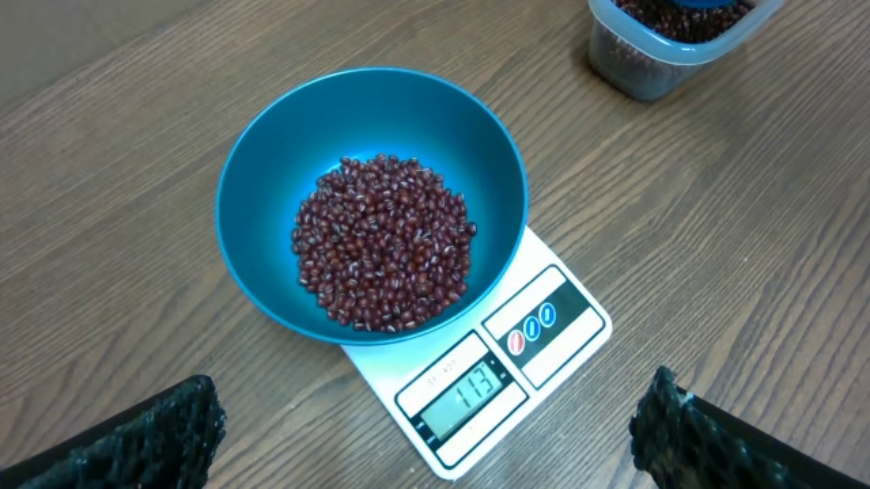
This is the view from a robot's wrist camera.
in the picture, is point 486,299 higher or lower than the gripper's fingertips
higher
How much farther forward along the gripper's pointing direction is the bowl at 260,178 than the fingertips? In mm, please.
184 millimetres
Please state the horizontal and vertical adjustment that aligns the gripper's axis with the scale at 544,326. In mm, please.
right: 72 millimetres, then down: 105 millimetres
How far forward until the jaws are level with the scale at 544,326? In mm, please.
169 millimetres
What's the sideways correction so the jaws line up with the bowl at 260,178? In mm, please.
left: 105 millimetres
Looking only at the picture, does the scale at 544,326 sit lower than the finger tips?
no
